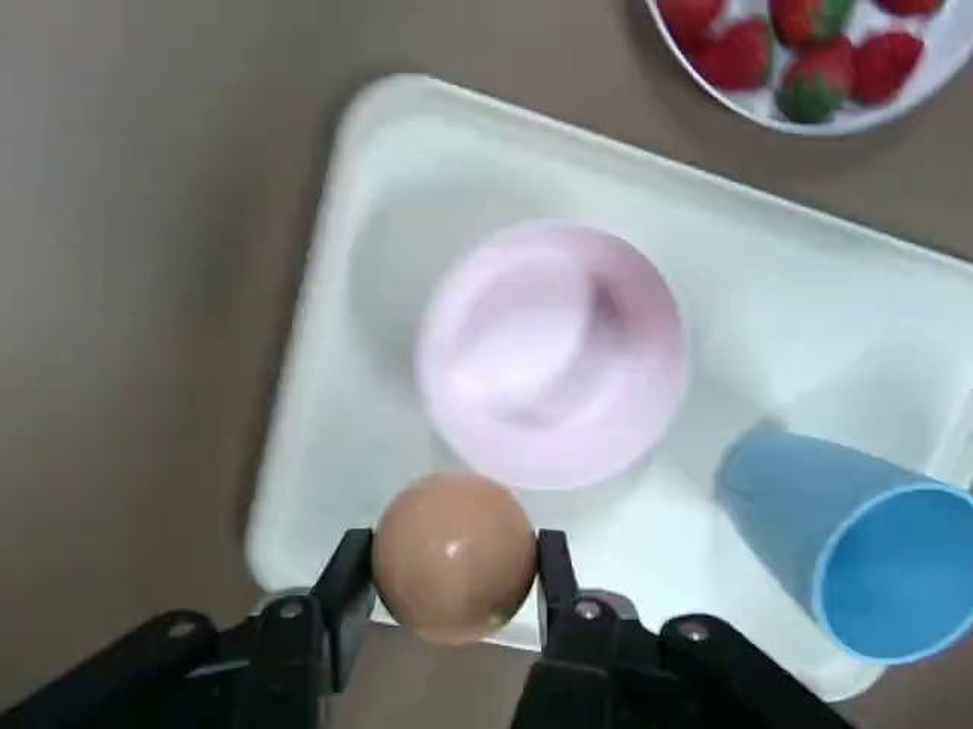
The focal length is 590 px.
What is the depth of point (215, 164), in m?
0.263
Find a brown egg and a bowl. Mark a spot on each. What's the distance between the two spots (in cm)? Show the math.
Brown egg: at (453, 556), depth ≈ 13.7 cm
Bowl: at (552, 353), depth ≈ 28.6 cm
Gap in the image plane ≈ 6.5 cm
Depth gap = 28.6 - 13.7 = 14.9 cm
Straight-line distance = sqrt(gap in the image plane^2 + depth gap^2) = sqrt(6.5^2 + 14.9^2) = 16.3 cm
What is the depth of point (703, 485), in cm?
32.1
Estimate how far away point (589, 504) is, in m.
0.315
